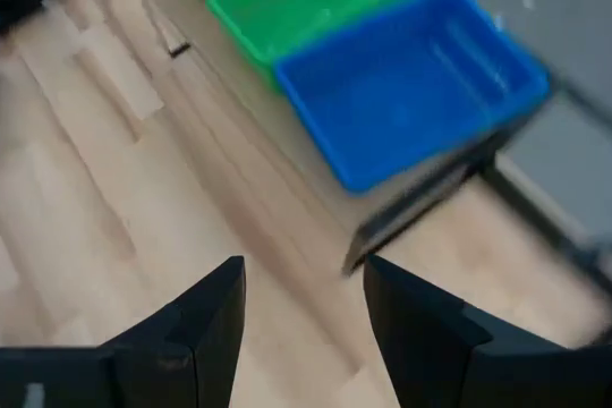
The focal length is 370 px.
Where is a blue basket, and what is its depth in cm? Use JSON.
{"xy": [417, 78], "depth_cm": 30.8}
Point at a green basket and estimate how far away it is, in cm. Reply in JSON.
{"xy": [273, 26], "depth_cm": 35.7}
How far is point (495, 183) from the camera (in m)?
0.431
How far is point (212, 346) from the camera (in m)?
0.068
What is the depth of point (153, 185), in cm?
48.2
